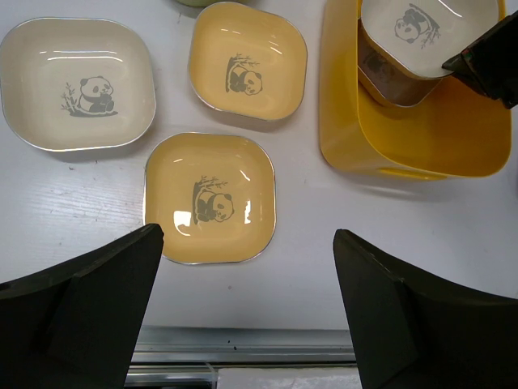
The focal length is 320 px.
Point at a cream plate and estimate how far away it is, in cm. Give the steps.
Position in the image: (78, 89)
Edge pixels: (77, 19), (77, 149)
Apparent size = 149 - 19 = 130 px
Physical size ≈ 14.0 cm
Depth = focal length × physical size / apparent size = 320 × 14.0 / 130 = 34.5 cm
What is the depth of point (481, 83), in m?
0.32
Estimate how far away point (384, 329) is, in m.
0.09
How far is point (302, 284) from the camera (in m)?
0.40
